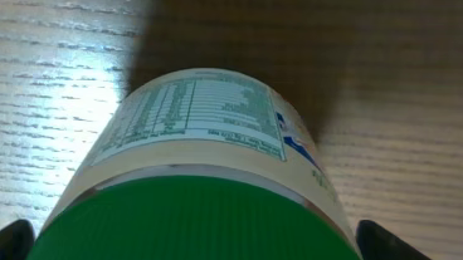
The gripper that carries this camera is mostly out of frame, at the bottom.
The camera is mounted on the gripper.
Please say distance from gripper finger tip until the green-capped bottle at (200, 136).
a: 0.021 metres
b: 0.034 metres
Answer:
b
